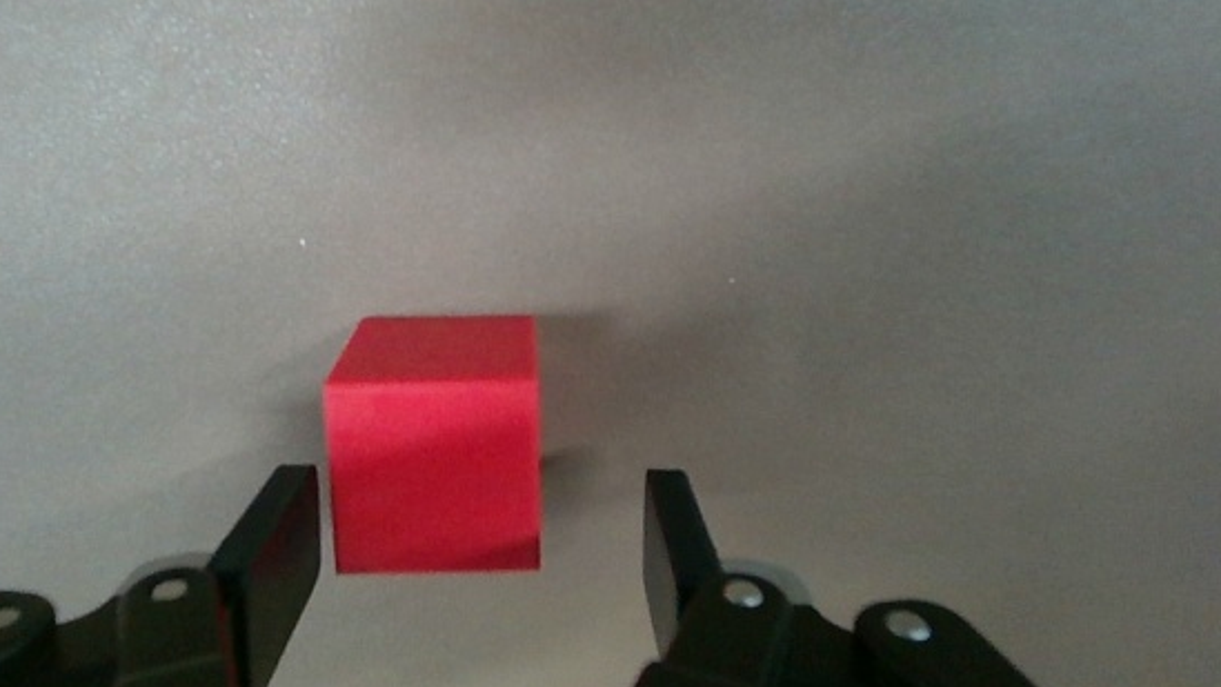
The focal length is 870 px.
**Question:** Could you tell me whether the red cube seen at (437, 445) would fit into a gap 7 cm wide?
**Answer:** Yes.

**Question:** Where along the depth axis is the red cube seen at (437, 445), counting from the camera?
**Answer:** 139 mm.

